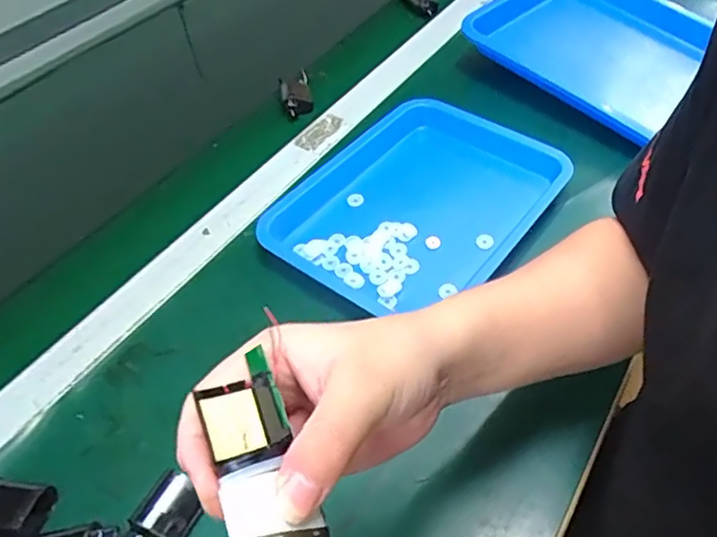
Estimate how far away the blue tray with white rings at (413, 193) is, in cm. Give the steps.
Opposite edges: (256, 237), (572, 165)
Actual span ~ 34.1 cm
Apparent span = sqrt((572 - 256)**2 + (237 - 165)**2) = 324 px
Focal length ~ 590 px
Depth = focal length * actual span / apparent span = 590 * 34.1 / 324 = 62.1 cm
